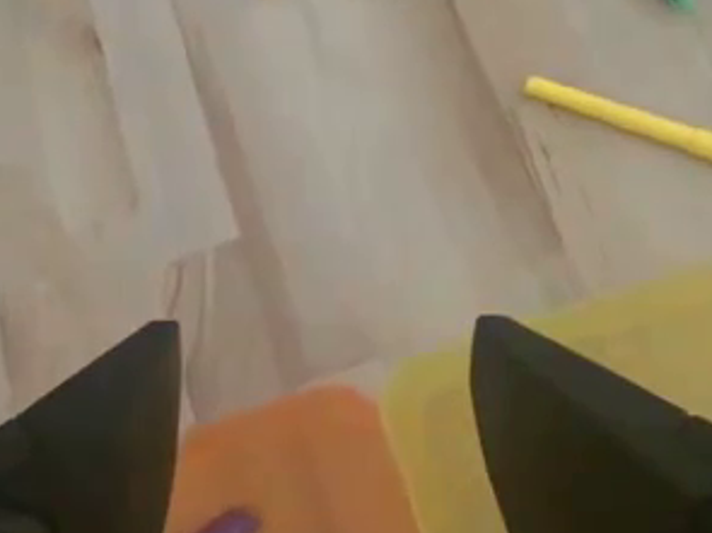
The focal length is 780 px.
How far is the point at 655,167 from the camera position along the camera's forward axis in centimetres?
36.2

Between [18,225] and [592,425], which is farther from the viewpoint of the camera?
[18,225]

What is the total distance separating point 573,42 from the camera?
380 mm

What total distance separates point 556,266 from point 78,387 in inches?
11.96

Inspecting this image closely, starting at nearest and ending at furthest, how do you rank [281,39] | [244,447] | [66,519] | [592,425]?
[66,519]
[592,425]
[244,447]
[281,39]

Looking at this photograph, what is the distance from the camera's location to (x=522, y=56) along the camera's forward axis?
1.257ft

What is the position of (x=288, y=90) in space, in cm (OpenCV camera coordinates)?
(-3.5, -9.1, 39.8)

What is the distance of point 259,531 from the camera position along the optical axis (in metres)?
0.352

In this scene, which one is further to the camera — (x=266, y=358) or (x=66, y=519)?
(x=266, y=358)

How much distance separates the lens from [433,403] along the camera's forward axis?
0.354m

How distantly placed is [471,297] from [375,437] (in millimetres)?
76

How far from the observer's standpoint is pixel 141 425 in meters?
0.078

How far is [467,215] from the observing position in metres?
0.371

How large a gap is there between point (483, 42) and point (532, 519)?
0.327 m

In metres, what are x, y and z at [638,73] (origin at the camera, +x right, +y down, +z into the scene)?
(0.128, -0.089, 0.373)

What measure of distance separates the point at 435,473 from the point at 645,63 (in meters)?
0.209

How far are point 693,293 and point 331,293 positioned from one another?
0.506 feet

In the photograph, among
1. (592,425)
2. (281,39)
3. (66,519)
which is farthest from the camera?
(281,39)

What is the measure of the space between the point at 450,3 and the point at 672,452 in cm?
35.5

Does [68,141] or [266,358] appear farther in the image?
[68,141]

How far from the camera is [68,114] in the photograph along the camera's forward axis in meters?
0.416

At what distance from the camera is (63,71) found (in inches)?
16.61

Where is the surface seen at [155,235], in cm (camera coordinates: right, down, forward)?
(-10.3, -1.6, 39.2)
